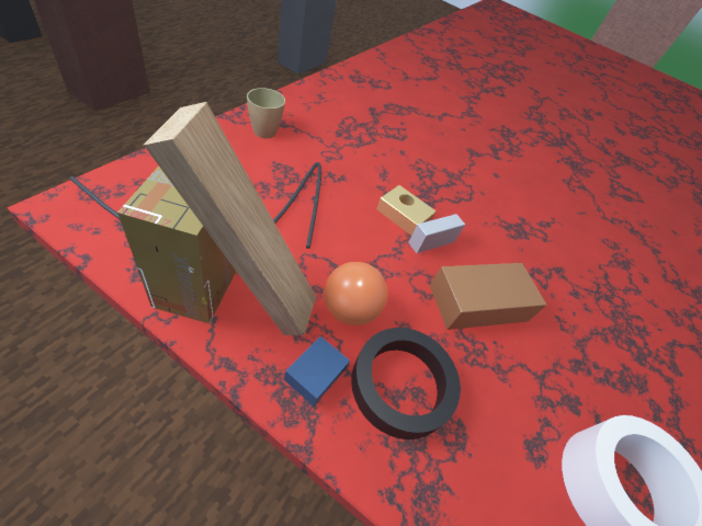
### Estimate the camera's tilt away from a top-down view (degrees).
40

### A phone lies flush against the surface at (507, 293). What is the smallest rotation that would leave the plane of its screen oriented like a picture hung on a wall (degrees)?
90

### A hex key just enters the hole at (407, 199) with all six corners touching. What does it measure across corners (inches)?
1

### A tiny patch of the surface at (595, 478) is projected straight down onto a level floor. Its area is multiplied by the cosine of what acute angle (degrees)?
89

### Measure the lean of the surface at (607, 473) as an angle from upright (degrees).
89

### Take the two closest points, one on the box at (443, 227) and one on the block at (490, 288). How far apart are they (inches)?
2

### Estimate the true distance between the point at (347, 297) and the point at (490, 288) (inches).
7

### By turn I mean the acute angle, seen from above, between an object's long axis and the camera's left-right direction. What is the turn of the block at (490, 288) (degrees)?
12

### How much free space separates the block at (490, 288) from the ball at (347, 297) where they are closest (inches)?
3

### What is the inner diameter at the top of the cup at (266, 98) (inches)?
2

